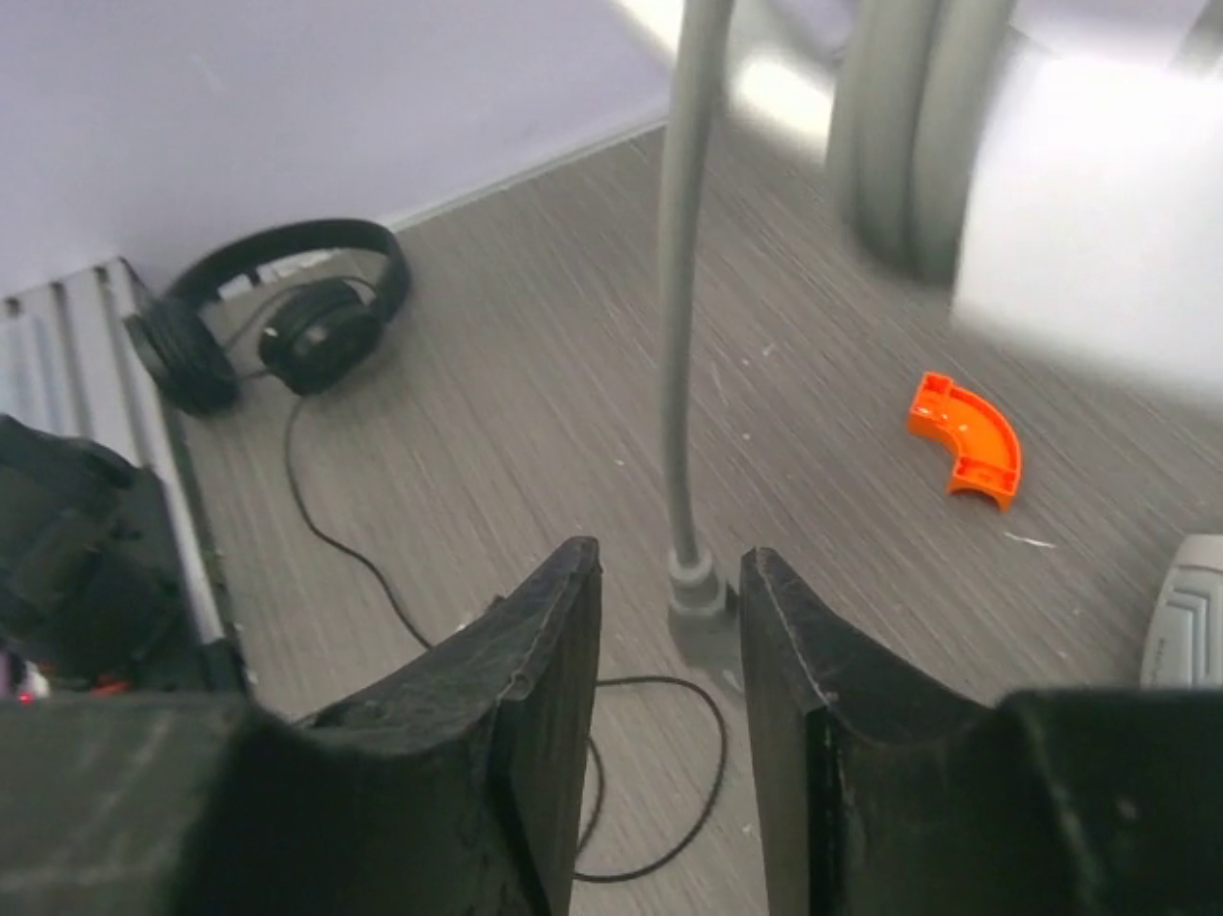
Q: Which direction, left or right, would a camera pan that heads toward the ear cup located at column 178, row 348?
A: left
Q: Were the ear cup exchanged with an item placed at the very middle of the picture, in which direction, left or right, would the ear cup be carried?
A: right
